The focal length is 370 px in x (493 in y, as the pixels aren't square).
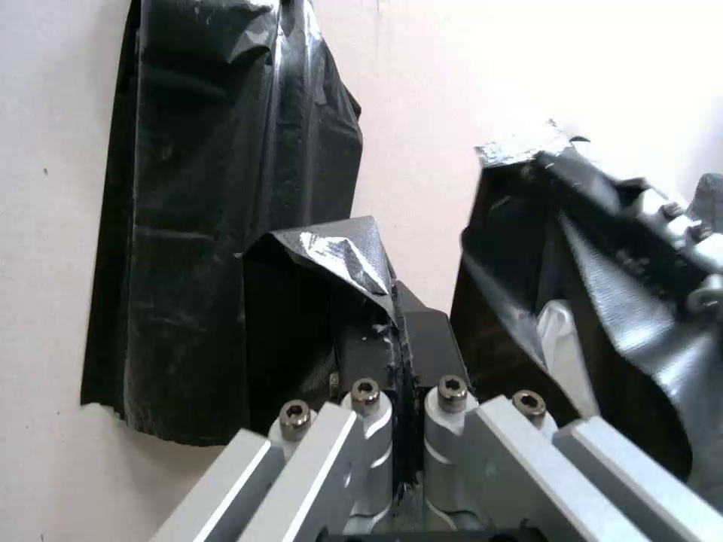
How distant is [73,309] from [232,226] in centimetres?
16.3

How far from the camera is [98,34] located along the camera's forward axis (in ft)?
1.033

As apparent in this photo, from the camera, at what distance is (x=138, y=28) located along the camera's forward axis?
32.3cm

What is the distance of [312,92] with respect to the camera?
15.67 inches

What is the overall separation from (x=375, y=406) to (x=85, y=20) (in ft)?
1.213

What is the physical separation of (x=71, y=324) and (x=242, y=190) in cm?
19.2

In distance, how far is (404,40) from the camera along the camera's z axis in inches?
20.48

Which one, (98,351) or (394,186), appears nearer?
(98,351)

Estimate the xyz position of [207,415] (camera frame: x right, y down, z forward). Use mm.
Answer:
(-158, 107, 378)

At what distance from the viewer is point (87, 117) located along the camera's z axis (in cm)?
32.3

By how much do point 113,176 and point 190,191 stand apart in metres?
0.069

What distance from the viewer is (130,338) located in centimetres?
36.0

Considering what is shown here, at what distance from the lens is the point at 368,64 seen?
0.500 m

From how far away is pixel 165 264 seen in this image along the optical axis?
35.4cm

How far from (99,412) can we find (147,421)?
58mm

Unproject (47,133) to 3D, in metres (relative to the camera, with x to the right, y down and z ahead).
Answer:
(-0.269, -0.094, 0.311)

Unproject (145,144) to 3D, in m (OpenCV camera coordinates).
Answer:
(-0.197, -0.093, 0.333)

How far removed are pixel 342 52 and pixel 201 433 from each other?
384 millimetres

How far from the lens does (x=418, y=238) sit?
627 mm

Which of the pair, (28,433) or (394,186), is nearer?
(28,433)

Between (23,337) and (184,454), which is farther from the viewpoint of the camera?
(184,454)
